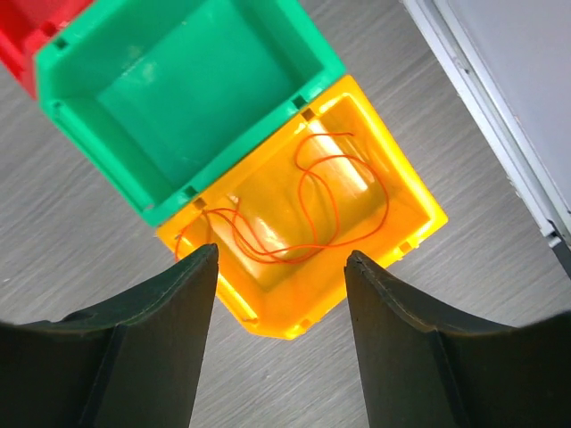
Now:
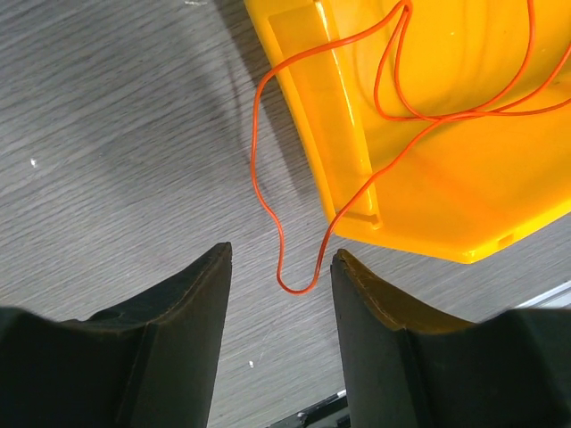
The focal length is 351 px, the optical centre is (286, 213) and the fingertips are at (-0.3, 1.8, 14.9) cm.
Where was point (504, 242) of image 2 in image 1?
[305, 324]
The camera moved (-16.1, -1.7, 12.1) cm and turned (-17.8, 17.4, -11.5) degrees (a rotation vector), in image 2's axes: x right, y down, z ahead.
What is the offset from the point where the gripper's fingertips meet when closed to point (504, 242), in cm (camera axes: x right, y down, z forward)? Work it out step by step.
Same point in image 1: (305, 324)
Lens distortion: small
Corrected for the turn = (305, 324) rotated by (17.8, -17.4, 11.5) degrees = (186, 204)
Parallax in x = 186 - 504 = -318 px
Pixels from centre = 186 - 286 = -100 px
Depth = (focal length * move right - pixels from centre * move ahead) / parallax = (351 * (-16.1) - (-100) * 12.1) / (-318) = (-5651.1 - (-1210)) / (-318) = -4441.1 / (-318) = 14.0 cm
Right of the camera = (x - centre x) * depth / focal length = (504 - 286) * 14.0 / 351 = 8.7 cm
Down from the camera = (y - centre y) * depth / focal length = (242 - 213) * 14.0 / 351 = 1.2 cm
Offset = (right, down, depth) - fingertips = (8.7, 1.2, 14.0) - (-0.3, 1.8, 14.9) = (9.0, -0.6, -0.9) cm
Is that point where the fingertips would close? no
